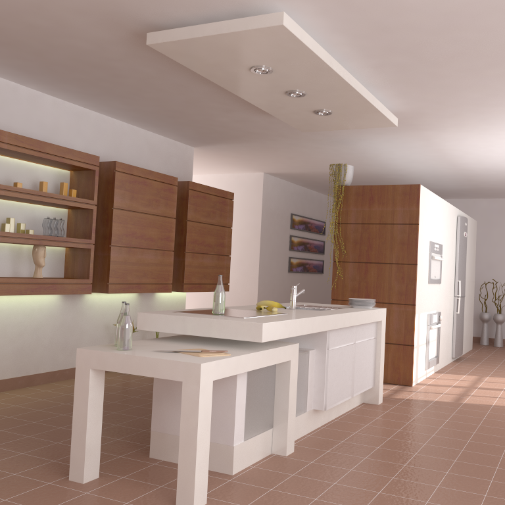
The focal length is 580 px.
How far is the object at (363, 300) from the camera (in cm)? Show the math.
Edges: (348, 299), (375, 300)
True size ≈ 22.8 cm
Size in the image = √((375 − 348)² + (300 − 299)²) = 27 px
Distance from the camera = focal length × true size ÷ size in the image = 580 × 22.8 ÷ 27 = 489.8 cm
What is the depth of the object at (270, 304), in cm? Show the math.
Edges: (256, 307), (285, 306)
True size ≈ 19.0 cm
Size in the image = √((285 − 256)² + (307 − 306)²) = 29 px
Distance from the camera = focal length × true size ÷ size in the image = 580 × 19.0 ÷ 29 = 380.0 cm
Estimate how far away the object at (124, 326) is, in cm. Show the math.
Edges: (125, 301), (123, 350)
True size ≈ 24.1 cm
Size in the image = √((125 − 123)² + (350 − 301)²) = 49 px
Distance from the camera = focal length × true size ÷ size in the image = 580 × 24.1 ÷ 49 = 285.3 cm
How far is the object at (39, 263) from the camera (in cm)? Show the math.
Edges: (39, 245), (39, 278)
True size ≈ 26.6 cm
Size in the image = 278 − 245 = 33 px
Distance from the camera = focal length × true size ÷ size in the image = 580 × 26.6 ÷ 33 = 467.5 cm
